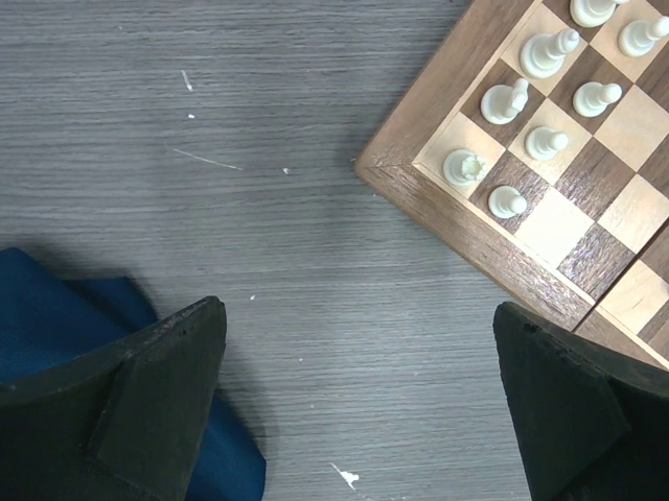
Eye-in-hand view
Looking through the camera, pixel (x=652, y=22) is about 7.5 inches away.
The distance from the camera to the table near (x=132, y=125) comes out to 9.6 inches.
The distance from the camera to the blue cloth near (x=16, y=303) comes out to 8.6 inches.
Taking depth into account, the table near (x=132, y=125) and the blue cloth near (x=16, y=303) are 4.0 inches apart.
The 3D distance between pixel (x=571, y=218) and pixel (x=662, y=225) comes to 1.9 inches.
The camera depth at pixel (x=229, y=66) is 9.3 inches.
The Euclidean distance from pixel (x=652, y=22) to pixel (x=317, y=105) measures 6.3 inches.
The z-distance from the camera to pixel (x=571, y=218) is 8.6 inches.
